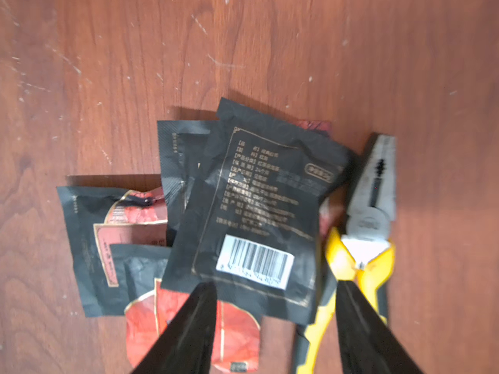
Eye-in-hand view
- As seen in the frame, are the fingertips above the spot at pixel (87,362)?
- Yes
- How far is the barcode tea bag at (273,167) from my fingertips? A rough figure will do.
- About 5 cm
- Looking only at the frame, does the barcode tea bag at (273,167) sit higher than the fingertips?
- Yes
